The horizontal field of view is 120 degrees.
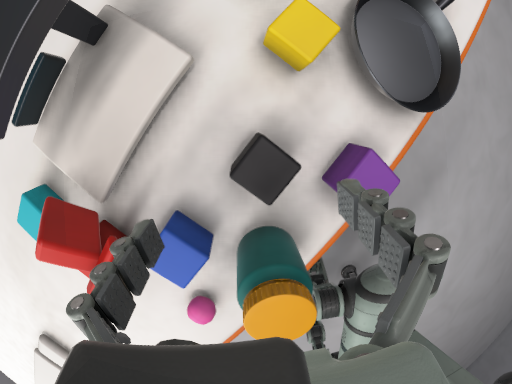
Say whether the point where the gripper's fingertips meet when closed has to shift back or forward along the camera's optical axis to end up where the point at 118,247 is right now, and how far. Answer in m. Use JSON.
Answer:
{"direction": "back", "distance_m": 0.032}

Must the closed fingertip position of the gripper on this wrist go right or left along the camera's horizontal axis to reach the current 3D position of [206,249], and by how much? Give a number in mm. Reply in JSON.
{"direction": "left", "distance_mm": 49}

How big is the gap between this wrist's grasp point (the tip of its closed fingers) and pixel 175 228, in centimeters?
13.8

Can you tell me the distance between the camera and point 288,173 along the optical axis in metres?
0.240

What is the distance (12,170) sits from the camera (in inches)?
10.30

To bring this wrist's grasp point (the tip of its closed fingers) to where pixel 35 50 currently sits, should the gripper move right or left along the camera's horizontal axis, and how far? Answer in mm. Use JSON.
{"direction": "left", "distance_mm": 107}

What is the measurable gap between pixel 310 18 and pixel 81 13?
0.221 meters

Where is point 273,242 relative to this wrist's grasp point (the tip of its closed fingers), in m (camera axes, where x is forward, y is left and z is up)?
(0.117, -0.026, -0.041)

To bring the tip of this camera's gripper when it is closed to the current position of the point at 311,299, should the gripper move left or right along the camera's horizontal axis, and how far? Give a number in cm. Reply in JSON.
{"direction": "right", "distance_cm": 5.6}

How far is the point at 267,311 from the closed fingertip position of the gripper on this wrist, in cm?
10.1

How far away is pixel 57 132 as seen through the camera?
0.723 feet

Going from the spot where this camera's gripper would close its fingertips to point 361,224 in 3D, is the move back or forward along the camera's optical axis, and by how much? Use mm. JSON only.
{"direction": "back", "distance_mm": 36}

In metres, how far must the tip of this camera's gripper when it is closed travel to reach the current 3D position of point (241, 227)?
0.167

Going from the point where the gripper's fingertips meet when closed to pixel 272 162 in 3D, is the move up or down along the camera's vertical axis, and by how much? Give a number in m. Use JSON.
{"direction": "up", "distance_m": 0.044}

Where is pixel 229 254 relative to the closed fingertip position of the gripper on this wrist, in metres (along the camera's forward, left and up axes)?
(0.175, 0.030, -0.070)

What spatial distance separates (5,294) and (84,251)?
51.5 centimetres

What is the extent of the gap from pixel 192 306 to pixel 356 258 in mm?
1182

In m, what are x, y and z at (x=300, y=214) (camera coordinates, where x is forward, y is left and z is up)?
(0.313, -0.058, -0.029)

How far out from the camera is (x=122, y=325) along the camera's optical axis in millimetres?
89

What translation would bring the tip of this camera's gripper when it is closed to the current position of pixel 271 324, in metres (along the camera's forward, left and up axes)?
(0.051, -0.021, -0.105)
